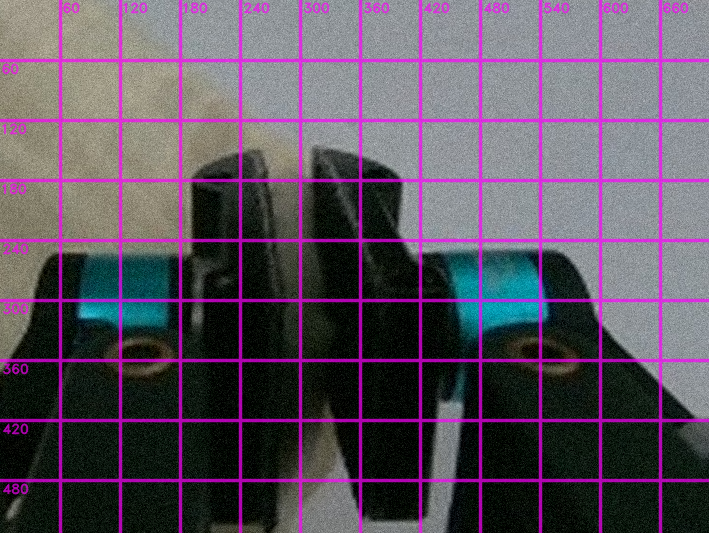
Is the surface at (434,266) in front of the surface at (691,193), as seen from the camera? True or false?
true
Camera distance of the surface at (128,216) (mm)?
113 mm
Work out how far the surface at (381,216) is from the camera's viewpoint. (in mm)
91 mm
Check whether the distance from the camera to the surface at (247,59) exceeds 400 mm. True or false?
false
